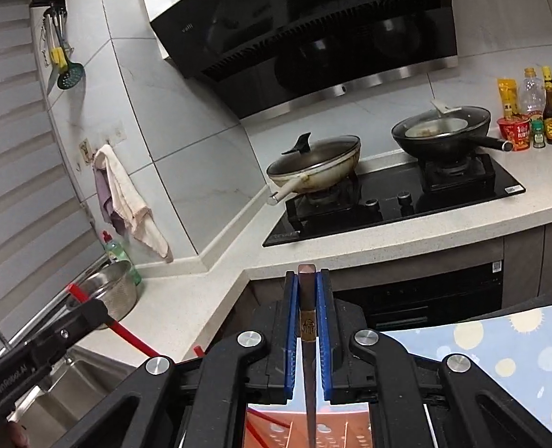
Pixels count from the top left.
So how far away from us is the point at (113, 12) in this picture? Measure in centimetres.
62.3 centimetres
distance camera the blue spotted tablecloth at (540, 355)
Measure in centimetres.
27.7 centimetres
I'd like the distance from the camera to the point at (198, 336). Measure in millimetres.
602 millimetres
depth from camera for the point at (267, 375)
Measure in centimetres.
6.9 centimetres
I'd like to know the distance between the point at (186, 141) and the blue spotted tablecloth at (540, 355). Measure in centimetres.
103.3 centimetres
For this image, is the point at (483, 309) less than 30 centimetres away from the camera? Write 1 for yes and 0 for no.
0
